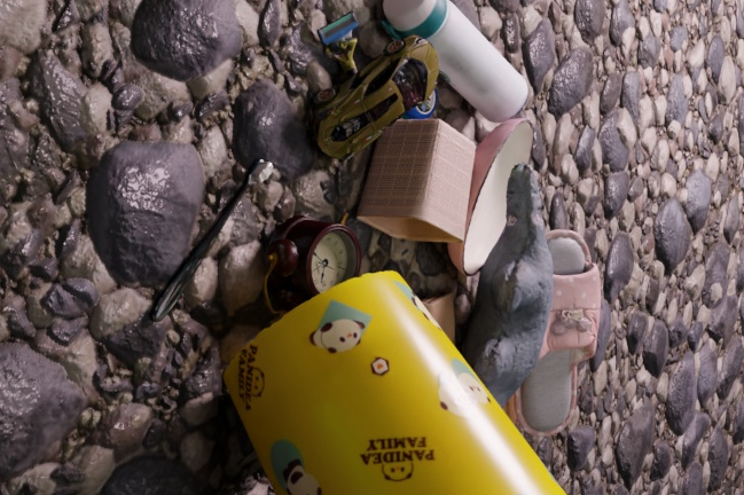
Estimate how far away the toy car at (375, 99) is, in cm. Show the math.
Edge pixels: (313, 141), (437, 55)
True size ≈ 14.9 cm
Size in pixels = sqrt((437 - 313)^2 + (141 - 55)^2) = 151 px
Focal length ≈ 1050 px
Depth = focal length * true size / size in pixels = 1050 * 14.9 / 151 = 103.6 cm
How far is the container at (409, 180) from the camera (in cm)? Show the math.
Edge pixels: (416, 120), (416, 241)
True size ≈ 12.7 cm
Size in pixels = 241 - 120 = 121 px
Depth = focal length * true size / size in pixels = 1050 * 12.7 / 121 = 110.2 cm
